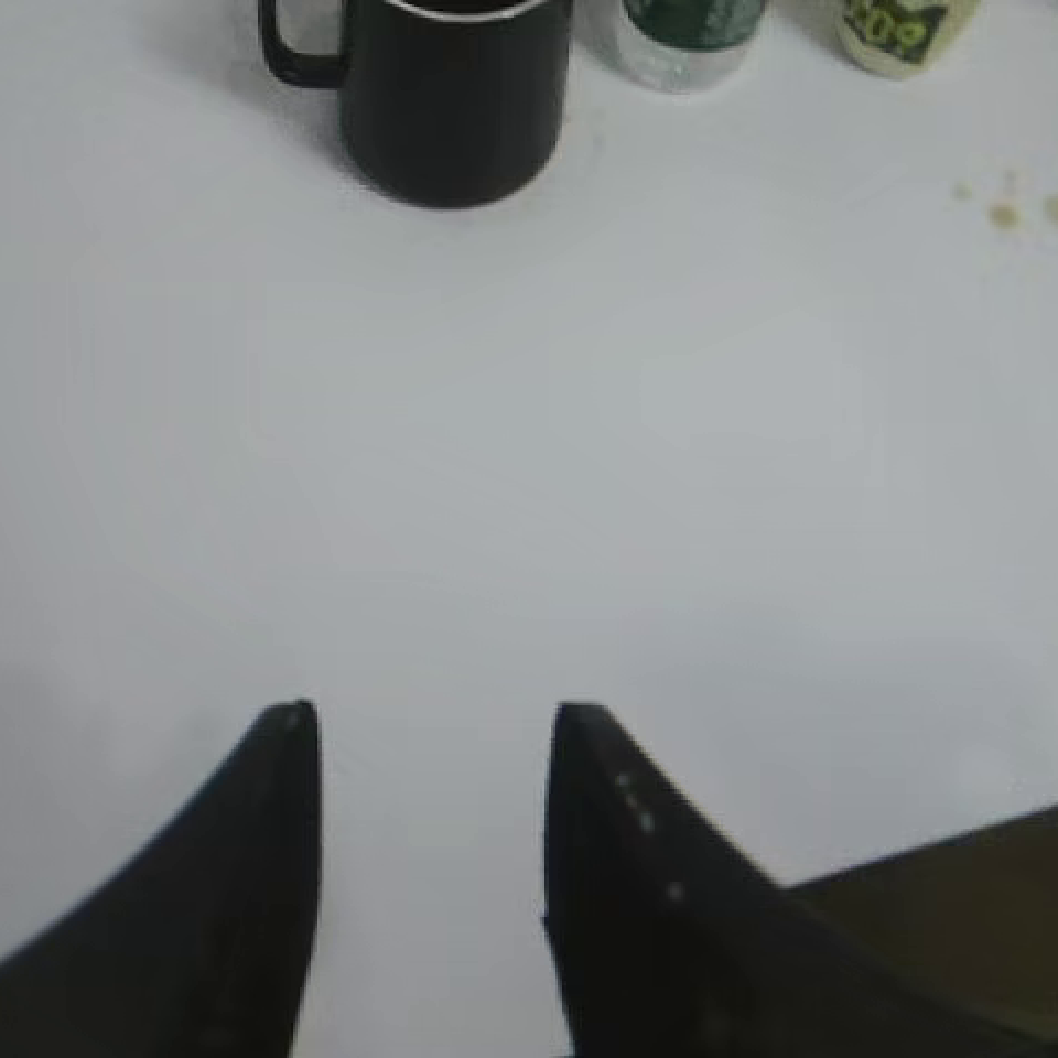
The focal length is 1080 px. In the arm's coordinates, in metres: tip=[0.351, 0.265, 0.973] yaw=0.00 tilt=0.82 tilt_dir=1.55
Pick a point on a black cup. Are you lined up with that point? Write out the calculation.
Black cup: at (448, 87)
Spot straight below the gripper: (394, 940)
Offset right in the picture ~ 0.012 m
Offset up in the picture ~ 0.272 m
Picture right, in the arm's axes = (cos(yaw), sin(yaw)) = (cos(0.00), sin(0.00)) = (1.000, 0.000)
Picture up, in the arm's axes = (-sin(yaw), cos(yaw)) = (0.000, 1.000)
Move = offset right * picture right + offset up * picture up = 0.012 * (1.000, 0.000) + 0.272 * (0.000, 1.000) = (0.012, 0.272) m
New position = tip + move = (0.351, 0.265) + (0.012, 0.272) = (0.363, 0.537) m
Length of the move = sqrt(0.012**2 + 0.272**2) = 0.272 m
Lined up (within 0.02 m)? 0.272 >= 0.02, so no
